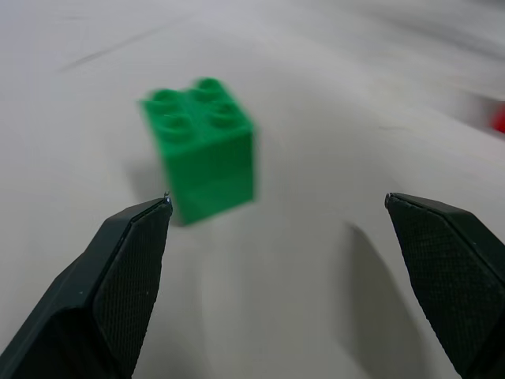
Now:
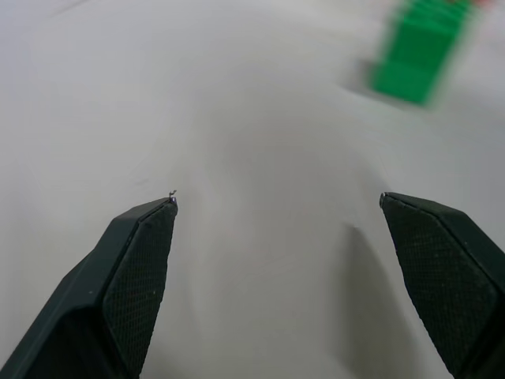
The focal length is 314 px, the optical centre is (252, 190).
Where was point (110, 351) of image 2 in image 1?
on the gripper
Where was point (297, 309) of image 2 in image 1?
out of view
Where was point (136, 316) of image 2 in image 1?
on the gripper
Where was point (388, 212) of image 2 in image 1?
on the gripper
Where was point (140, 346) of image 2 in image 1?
on the gripper
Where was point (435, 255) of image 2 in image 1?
on the gripper
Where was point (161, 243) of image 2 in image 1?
on the gripper
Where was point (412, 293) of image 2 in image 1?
on the gripper
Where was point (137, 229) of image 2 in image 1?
on the gripper
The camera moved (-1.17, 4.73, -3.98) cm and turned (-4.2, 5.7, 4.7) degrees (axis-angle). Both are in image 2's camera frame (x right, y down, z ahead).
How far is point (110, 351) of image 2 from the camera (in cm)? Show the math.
Match in image 1: it moves with the camera, so can't triangulate
Depth by eye ≈ 5.9 cm
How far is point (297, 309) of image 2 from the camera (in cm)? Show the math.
Match in image 1: out of view, so can't triangulate
Depth by eye ≈ 9.8 cm
